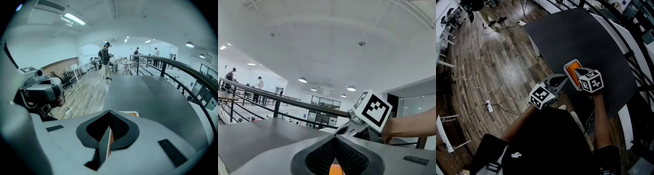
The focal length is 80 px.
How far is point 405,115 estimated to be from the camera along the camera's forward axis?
2.815 metres

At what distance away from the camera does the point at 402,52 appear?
1991mm

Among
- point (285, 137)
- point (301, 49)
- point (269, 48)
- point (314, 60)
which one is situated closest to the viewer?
point (285, 137)

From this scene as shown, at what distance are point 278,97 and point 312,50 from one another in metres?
3.448

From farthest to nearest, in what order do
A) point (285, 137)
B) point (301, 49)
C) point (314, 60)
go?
point (314, 60) → point (301, 49) → point (285, 137)

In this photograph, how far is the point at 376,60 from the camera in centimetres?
315.6

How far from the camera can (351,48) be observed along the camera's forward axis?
3.086 metres

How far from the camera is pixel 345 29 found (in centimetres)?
233.1

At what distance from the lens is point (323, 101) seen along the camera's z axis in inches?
254.61

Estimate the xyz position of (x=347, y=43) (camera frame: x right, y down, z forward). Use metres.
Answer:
(0.800, -1.791, 2.925)

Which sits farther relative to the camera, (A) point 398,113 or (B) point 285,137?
(A) point 398,113

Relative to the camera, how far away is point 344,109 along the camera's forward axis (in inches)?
240.55

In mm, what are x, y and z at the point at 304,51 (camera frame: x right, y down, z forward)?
(-1197, -1921, 4003)

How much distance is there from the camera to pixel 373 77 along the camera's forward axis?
3918 millimetres

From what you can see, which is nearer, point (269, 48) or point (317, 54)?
point (269, 48)

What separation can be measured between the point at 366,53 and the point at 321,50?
2096 millimetres

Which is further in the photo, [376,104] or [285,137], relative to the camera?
[285,137]

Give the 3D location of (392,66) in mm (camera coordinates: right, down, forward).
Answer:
(2613, -939, 2494)

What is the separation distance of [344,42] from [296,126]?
3256mm

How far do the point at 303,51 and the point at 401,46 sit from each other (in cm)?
439.3

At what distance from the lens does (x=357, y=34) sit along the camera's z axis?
234.6 cm

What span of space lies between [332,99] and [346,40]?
4613 mm

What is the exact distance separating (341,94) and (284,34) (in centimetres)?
547.2
